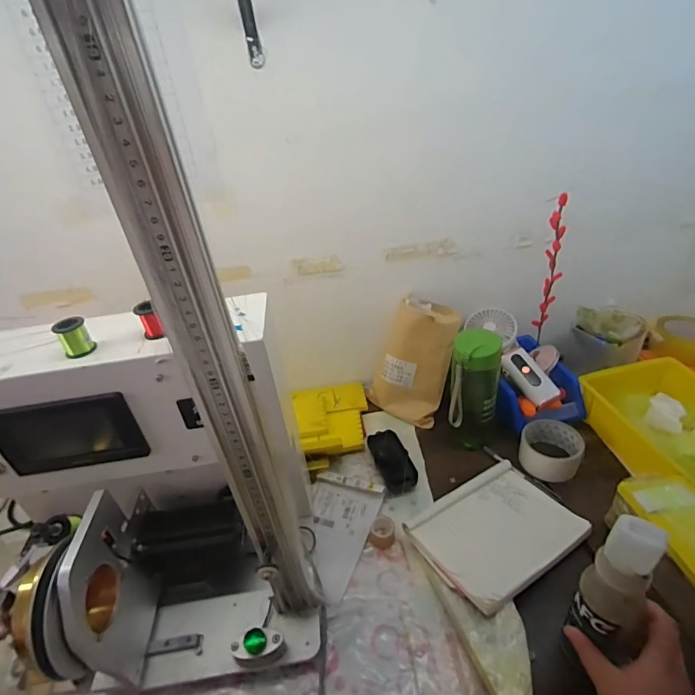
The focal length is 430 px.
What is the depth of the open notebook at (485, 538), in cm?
56.9
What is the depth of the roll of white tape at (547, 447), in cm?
65.4
